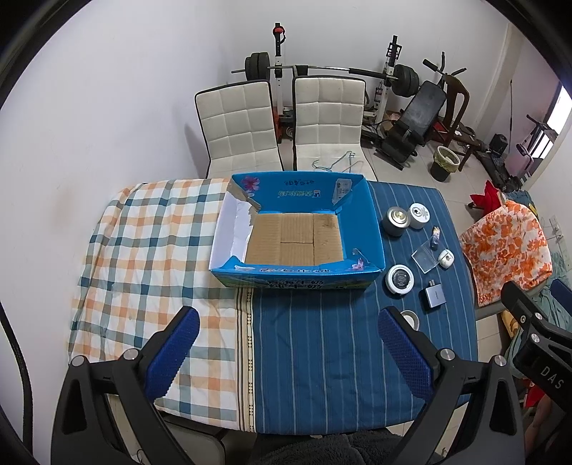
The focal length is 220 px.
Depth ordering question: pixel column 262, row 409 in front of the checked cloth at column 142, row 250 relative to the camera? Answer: Yes
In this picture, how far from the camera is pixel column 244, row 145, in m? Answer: 1.158 meters
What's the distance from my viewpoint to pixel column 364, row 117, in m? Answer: 1.986 meters
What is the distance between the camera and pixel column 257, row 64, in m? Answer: 1.311 meters
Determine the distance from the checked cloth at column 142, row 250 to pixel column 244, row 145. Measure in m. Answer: 0.862 meters
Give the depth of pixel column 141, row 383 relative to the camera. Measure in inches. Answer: 2.2 inches
